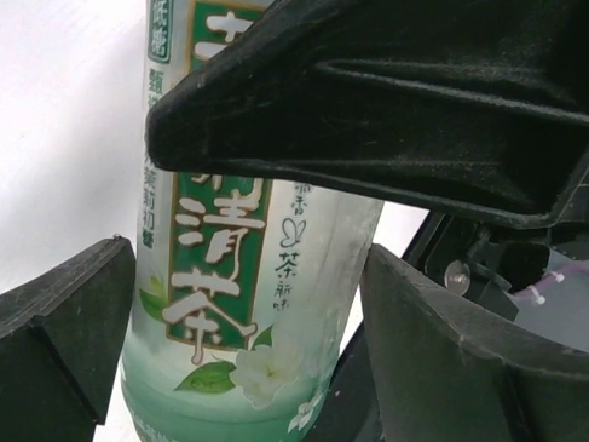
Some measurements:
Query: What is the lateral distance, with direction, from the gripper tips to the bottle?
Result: 0.1 inches to the right
